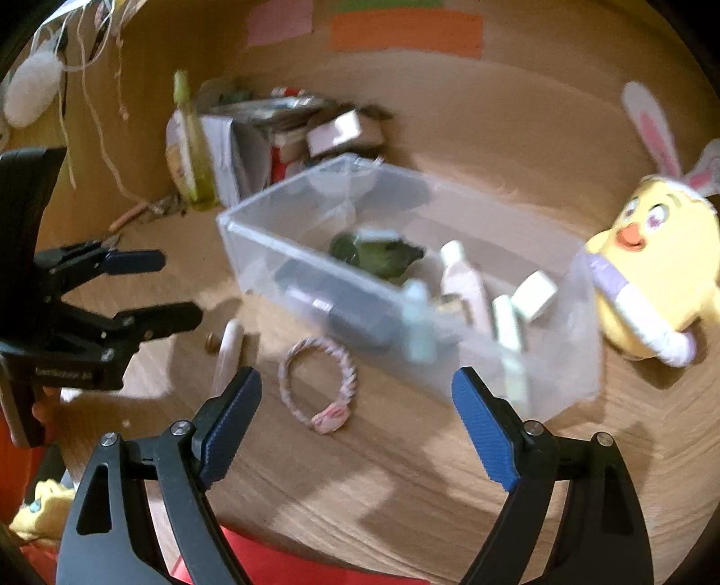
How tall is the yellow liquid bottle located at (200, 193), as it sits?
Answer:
It's 0.181 m tall.
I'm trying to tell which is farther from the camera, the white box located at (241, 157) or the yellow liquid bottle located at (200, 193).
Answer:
I think the yellow liquid bottle.
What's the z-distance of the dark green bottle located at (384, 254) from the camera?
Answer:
0.205 m.
